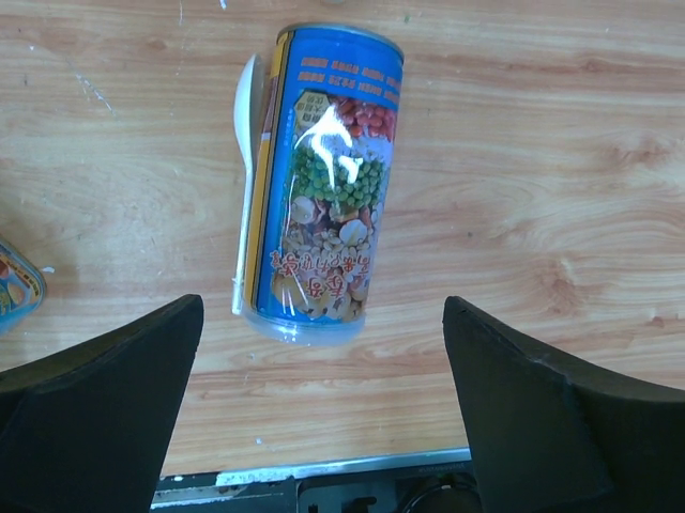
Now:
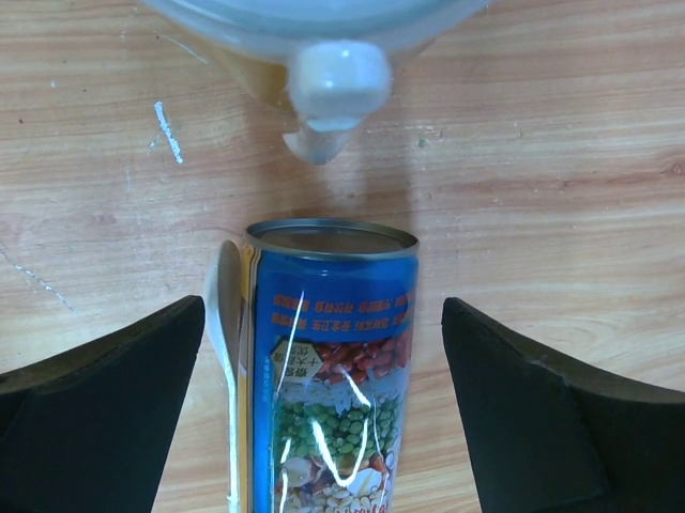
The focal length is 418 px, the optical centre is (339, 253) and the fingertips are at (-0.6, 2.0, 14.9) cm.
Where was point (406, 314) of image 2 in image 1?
[393, 97]
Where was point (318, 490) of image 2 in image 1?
[318, 232]
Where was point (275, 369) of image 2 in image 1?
[297, 116]
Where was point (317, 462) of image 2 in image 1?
[319, 205]
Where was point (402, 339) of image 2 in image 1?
[390, 116]
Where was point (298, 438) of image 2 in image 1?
[307, 179]
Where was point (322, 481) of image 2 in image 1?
[321, 224]
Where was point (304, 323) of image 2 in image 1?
[322, 77]
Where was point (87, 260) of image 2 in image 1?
[136, 77]
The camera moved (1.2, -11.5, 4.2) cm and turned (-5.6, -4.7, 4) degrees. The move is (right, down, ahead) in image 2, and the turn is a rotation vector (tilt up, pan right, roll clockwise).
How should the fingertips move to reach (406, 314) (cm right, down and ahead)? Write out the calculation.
In image 1: (393, 97)
Lens distortion: small
With the camera's turn undone = (393, 97) rotated by (5.6, 4.7, -4) degrees = (418, 41)
Parallax in y = 41 - 314 = -273 px
Pixels from centre = 41 - 253 = -212 px
Depth = (focal length * move down - pixels from centre * move ahead) / parallax = (418 * (-11.5) - (-212) * 4.2) / (-273) = (-4807 - (-890.4)) / (-273) = -3916.6 / (-273) = 14.3 cm
Right of the camera = (x - centre x) * depth / focal length = (406 - 339) * 14.3 / 418 = 2.3 cm
Down from the camera = (y - centre y) * depth / focal length = (314 - 253) * 14.3 / 418 = 2.1 cm
From the fingertips = (right, down, depth) - fingertips = (2.3, 2.1, 14.3) - (-0.6, 2.0, 14.9) = (2.9, 0.1, -0.6) cm
Between the fingers? maybe
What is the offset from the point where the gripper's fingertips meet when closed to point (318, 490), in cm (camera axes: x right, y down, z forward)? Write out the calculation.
In image 1: (318, 232)
Lens distortion: small
With the camera's turn undone = (318, 232) rotated by (5.6, 4.7, -4) degrees = (349, 191)
Parallax in y = 191 - 490 = -299 px
Pixels from centre = 191 - 253 = -62 px
Depth = (focal length * move down - pixels from centre * move ahead) / parallax = (418 * (-11.5) - (-62) * 4.2) / (-299) = (-4807 - (-260.4)) / (-299) = -4546.6 / (-299) = 15.2 cm
Right of the camera = (x - centre x) * depth / focal length = (318 - 339) * 15.2 / 418 = -0.8 cm
Down from the camera = (y - centre y) * depth / focal length = (490 - 253) * 15.2 / 418 = 8.6 cm
From the fingertips = (right, down, depth) - fingertips = (-0.8, 8.6, 15.2) - (-0.6, 2.0, 14.9) = (-0.2, 6.6, 0.3) cm
Between the fingers? no
